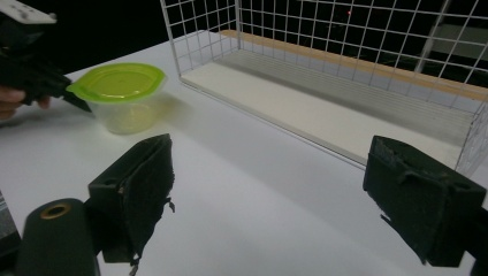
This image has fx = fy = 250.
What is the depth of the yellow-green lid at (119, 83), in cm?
30.5
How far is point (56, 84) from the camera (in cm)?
32.4
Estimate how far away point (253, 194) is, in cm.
24.8
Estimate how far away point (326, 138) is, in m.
0.289
